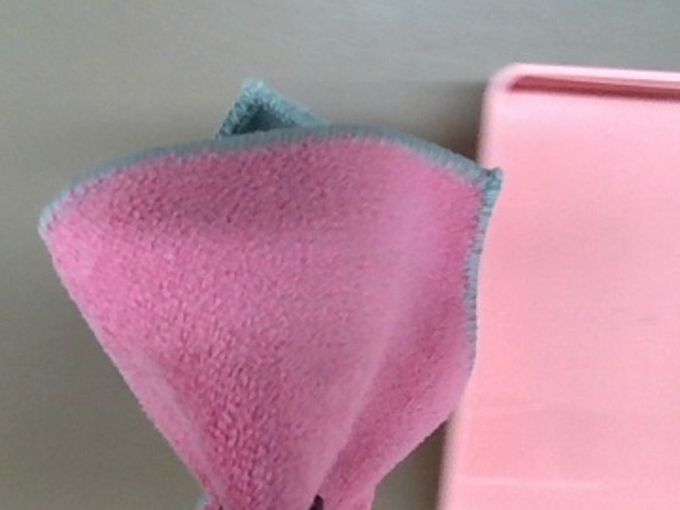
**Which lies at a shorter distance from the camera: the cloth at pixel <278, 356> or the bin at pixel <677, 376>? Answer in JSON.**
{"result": "cloth"}

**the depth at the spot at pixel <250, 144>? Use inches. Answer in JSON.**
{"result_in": 6.3}

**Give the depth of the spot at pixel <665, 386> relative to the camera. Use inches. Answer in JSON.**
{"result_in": 17.6}

